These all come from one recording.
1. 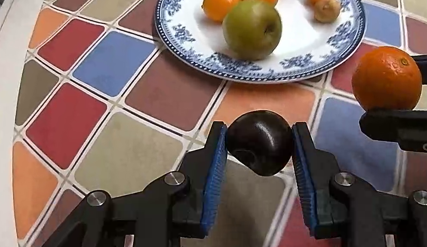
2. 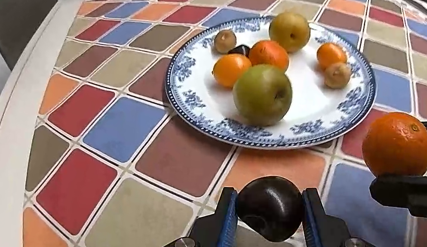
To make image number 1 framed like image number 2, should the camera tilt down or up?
up
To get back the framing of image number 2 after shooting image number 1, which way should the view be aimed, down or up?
up
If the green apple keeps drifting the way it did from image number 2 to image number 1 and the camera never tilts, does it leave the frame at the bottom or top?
top
